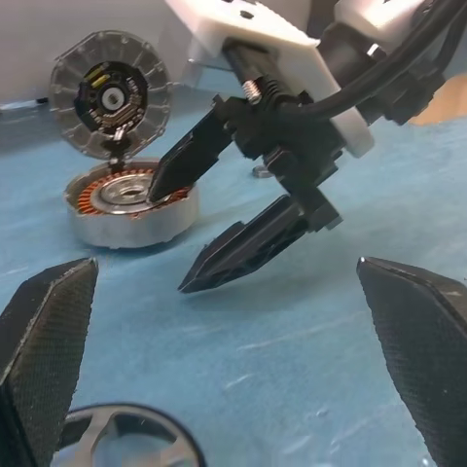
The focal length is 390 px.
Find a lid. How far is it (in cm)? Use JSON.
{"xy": [109, 82], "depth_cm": 25.5}
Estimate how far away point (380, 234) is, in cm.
24.3
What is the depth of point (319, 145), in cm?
16.8
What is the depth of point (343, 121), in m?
0.161
